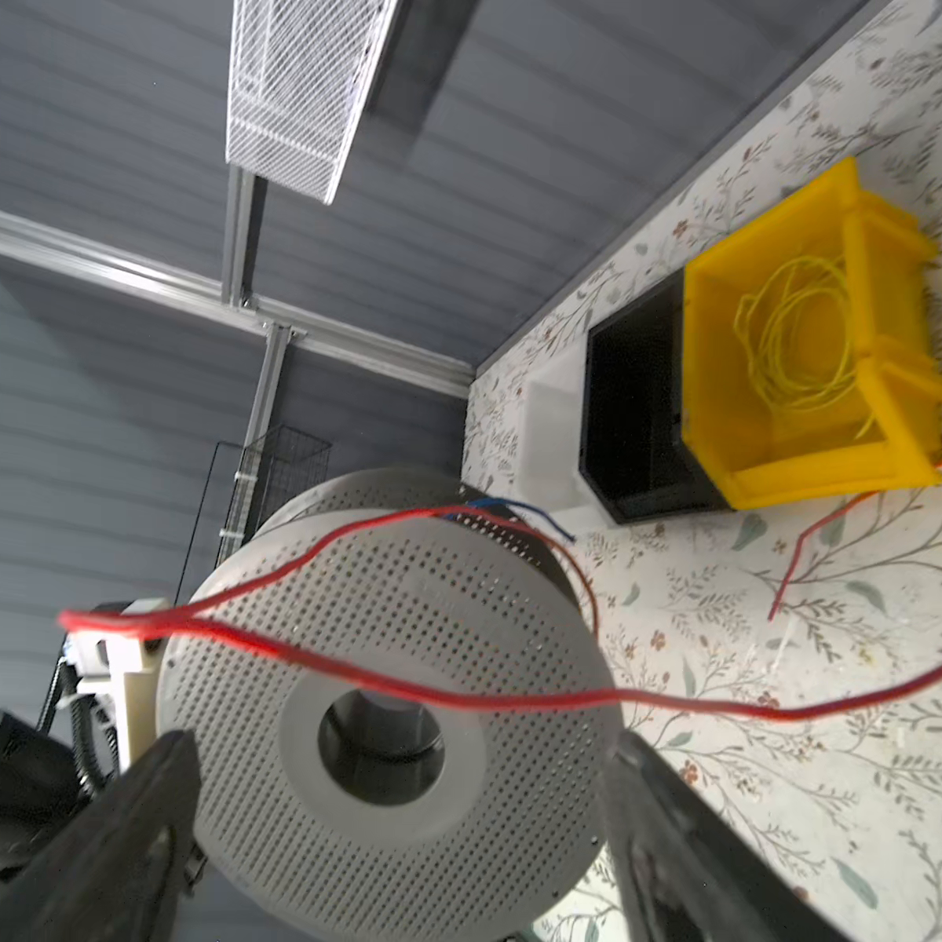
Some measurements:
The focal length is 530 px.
how far in front of the tool tip is the yellow bin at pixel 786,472, along the approach
Use centimeters. 24.2
What's the along-axis gap between the gripper tips and the perforated flange at pixel 420,600 (centimeters)? 9.7
Relative to my gripper, is the yellow bin on the left or the right? right
From the jaws, how far left or right is the perforated flange at pixel 420,600 (centimeters)? Positive means right. +0.9
